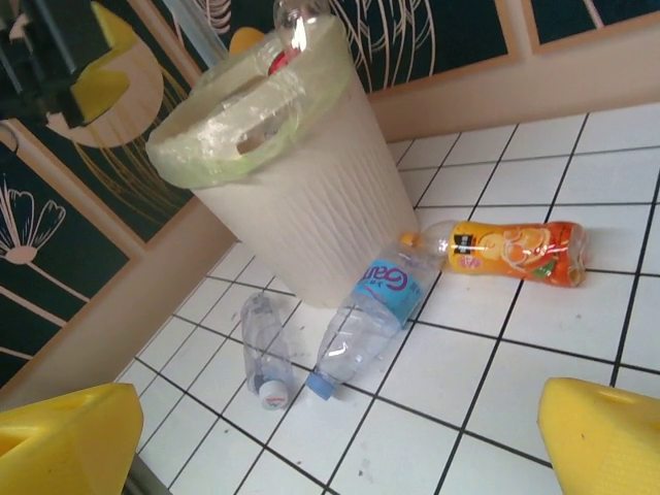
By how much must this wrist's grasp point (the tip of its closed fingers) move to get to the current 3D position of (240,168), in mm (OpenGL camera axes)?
(-88, 115, -299)

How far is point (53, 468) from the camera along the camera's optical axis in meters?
0.07

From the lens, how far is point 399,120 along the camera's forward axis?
79.1 centimetres

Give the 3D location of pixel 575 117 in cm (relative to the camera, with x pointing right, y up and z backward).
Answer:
(36.4, 20.0, -59.7)

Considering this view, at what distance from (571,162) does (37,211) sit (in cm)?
83.8

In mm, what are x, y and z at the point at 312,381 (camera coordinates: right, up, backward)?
(-18, -137, -432)

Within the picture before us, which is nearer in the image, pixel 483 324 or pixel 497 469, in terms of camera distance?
pixel 497 469

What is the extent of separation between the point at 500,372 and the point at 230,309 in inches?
18.06

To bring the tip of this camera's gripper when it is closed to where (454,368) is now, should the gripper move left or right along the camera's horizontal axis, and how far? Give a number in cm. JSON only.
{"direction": "right", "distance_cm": 12.4}

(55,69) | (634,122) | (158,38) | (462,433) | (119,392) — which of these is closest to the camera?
(119,392)

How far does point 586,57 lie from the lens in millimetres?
548

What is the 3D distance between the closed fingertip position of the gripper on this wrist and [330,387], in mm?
354

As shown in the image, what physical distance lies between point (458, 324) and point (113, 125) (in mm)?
719

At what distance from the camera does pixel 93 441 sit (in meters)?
0.08

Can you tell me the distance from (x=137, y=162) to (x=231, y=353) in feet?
1.48

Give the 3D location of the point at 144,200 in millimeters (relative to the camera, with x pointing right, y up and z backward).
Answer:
(-373, 104, -819)

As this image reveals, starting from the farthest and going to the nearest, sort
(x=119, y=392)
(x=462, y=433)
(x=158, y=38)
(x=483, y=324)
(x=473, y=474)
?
(x=158, y=38) → (x=483, y=324) → (x=462, y=433) → (x=473, y=474) → (x=119, y=392)

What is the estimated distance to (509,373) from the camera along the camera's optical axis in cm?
37.7

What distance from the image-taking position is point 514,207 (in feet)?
1.74

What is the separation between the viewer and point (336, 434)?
16.67 inches

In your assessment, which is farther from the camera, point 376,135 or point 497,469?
point 376,135

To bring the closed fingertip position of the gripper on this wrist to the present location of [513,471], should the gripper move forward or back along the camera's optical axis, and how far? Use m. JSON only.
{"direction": "forward", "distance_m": 0.227}

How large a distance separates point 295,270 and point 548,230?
0.946ft

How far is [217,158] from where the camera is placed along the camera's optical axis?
1.245 feet

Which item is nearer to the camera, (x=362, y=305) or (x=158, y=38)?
(x=362, y=305)

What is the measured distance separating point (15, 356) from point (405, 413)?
66.5 cm

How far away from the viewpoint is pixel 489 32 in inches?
23.18
